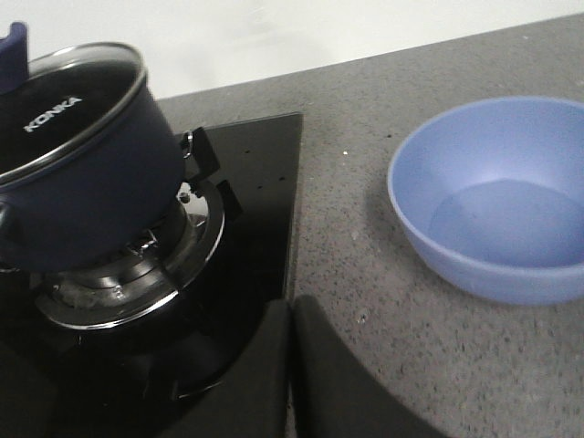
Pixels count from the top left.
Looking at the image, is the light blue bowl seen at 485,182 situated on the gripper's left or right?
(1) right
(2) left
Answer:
(1)
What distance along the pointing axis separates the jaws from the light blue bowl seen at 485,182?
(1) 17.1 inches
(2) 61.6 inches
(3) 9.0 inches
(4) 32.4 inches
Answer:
(3)
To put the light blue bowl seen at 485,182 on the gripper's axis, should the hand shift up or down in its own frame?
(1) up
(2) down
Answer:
(2)
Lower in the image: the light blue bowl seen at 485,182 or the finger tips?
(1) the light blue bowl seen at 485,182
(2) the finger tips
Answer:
(2)
